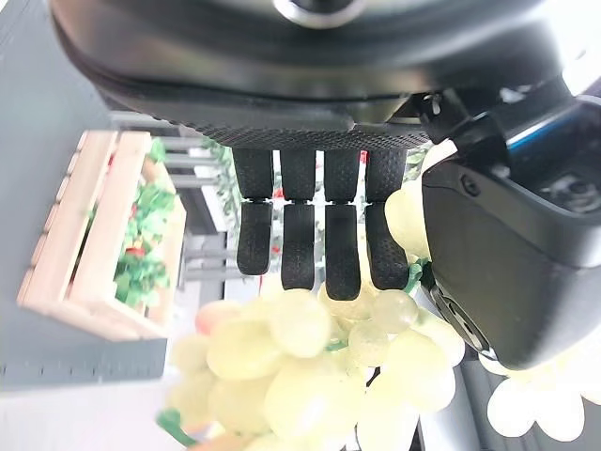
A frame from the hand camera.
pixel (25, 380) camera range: 44.0 cm
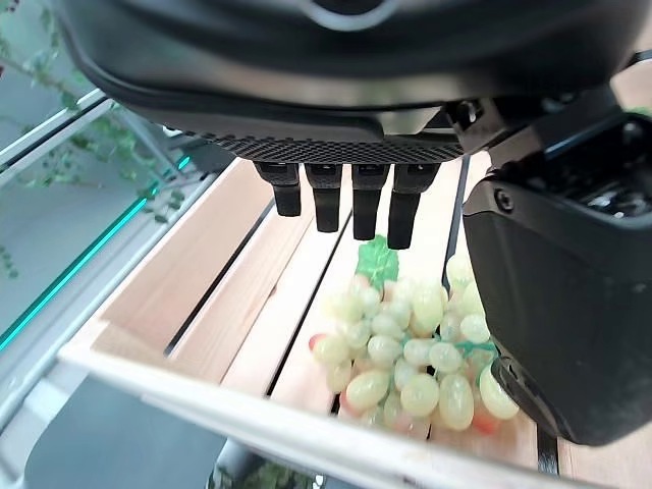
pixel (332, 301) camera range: 28.9 cm
